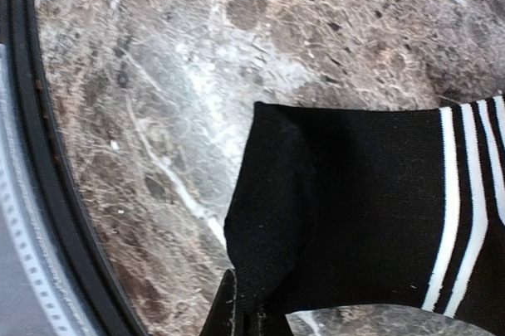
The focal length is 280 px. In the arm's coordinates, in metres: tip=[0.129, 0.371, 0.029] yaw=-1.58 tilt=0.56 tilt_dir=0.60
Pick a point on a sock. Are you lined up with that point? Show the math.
Sock: pixel (360, 206)
Where the gripper would land: (260, 278)
Offset right in the picture ~ 0.039 m
Offset up in the picture ~ 0.033 m
Picture right, in the arm's axes = (cos(yaw), sin(yaw)) = (cos(-1.58), sin(-1.58)) = (-0.009, -1.000)
Picture up, in the arm's axes = (-sin(yaw), cos(yaw)) = (1.000, -0.009)
Move = offset right * picture right + offset up * picture up = 0.039 * (-0.009, -1.000) + 0.033 * (1.000, -0.009) = (0.033, -0.039) m
Goal = tip + move = (0.129, 0.371) + (0.033, -0.039) = (0.162, 0.332) m
Length of the move = sqrt(0.033**2 + (-0.039)**2) = 0.051 m
Lined up (within 0.02 m)? 0.051 >= 0.02, so no
